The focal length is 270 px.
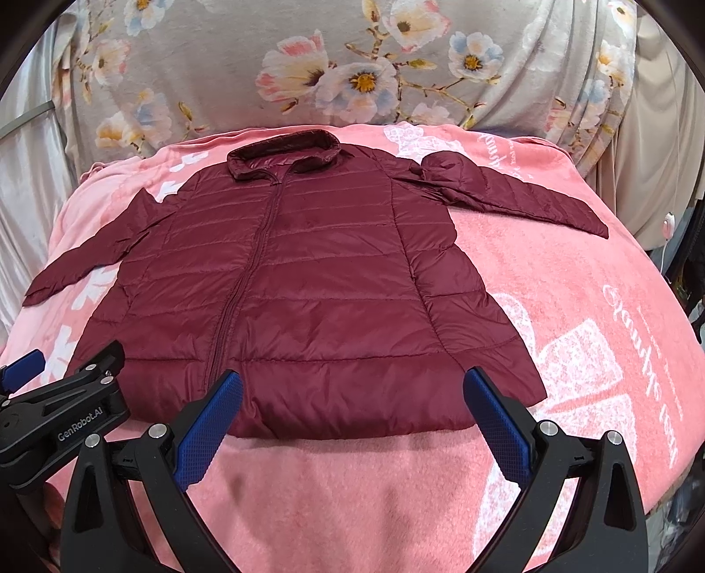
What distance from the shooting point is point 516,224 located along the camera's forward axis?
0.37 meters

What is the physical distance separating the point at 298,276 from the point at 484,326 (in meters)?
0.18

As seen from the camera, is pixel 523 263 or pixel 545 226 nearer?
pixel 523 263

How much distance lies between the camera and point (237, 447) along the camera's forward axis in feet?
0.57

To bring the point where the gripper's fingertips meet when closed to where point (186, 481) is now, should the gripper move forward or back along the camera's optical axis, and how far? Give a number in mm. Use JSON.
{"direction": "back", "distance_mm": 74}

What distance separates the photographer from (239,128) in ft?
1.91

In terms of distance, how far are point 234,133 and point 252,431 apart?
2.375 ft

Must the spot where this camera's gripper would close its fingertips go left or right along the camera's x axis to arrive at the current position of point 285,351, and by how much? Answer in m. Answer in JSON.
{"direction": "left", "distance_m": 0.053}

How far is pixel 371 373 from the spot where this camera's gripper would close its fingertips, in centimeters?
6.2

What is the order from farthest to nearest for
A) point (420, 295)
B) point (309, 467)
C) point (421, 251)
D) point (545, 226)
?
point (545, 226) > point (421, 251) > point (420, 295) > point (309, 467)

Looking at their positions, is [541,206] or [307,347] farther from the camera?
[541,206]

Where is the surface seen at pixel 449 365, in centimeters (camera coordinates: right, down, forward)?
(7.1, 5.2, 19.1)

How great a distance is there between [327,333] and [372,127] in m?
0.64

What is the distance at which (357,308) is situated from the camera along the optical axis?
0.23 m

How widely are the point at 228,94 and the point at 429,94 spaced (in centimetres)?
51.8

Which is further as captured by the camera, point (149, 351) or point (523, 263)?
point (523, 263)

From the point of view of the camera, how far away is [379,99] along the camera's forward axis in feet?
1.89

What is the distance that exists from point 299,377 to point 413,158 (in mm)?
514

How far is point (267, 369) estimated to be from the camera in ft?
0.62

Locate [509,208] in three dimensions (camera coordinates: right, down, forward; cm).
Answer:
(25.5, -14.4, 38.3)

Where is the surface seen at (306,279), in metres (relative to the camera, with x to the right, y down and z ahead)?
(-0.046, -0.016, 0.259)

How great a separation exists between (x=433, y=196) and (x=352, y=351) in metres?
0.29

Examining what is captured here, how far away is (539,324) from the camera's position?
0.24 meters

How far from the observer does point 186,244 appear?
0.33m

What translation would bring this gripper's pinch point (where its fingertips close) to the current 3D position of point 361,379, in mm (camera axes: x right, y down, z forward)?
(3, 22, 55)

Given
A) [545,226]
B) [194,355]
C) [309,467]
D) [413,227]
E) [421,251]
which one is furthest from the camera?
[545,226]

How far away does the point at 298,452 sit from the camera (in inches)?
6.83
